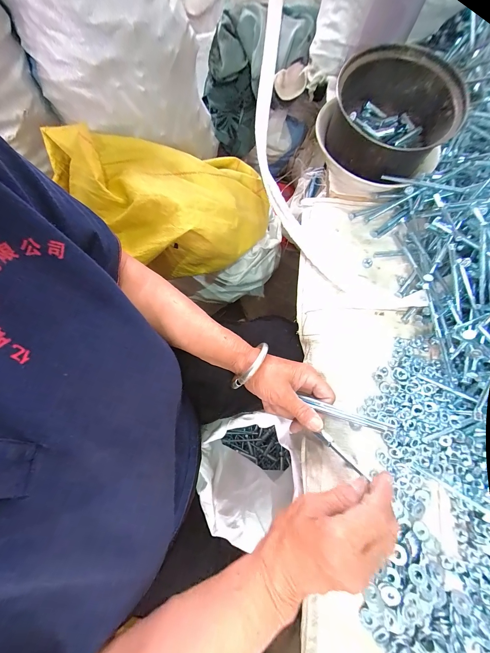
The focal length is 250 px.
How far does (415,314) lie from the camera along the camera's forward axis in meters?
0.37

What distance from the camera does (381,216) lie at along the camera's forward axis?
414 millimetres

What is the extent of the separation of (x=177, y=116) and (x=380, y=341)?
50.9 centimetres

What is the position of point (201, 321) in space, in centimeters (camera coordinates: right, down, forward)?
(-5.8, -0.6, 33.1)

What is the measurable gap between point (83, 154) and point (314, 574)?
54.5cm

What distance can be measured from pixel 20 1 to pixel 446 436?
0.75 metres

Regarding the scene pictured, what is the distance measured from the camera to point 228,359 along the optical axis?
332mm

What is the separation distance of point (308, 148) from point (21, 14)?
1.774ft

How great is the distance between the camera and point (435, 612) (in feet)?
0.88

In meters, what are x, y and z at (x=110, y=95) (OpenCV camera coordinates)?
(-0.203, -0.349, 0.378)

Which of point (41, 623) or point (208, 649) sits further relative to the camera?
point (208, 649)

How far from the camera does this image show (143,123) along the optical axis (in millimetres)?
422

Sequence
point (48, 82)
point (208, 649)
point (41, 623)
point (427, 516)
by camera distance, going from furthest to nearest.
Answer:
point (48, 82) → point (427, 516) → point (208, 649) → point (41, 623)

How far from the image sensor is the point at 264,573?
22.1 cm

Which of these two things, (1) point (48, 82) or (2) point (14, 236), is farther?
(1) point (48, 82)

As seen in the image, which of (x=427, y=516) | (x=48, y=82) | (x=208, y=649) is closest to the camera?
(x=208, y=649)

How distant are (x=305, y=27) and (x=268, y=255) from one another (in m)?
0.44

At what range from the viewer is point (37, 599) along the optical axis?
0.15m

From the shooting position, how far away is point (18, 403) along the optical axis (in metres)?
0.16

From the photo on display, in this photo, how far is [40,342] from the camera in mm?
176

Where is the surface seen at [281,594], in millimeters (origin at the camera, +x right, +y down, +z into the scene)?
(31, 231, 216)

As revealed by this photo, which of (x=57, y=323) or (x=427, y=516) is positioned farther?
(x=427, y=516)

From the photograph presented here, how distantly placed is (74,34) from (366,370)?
0.58 meters
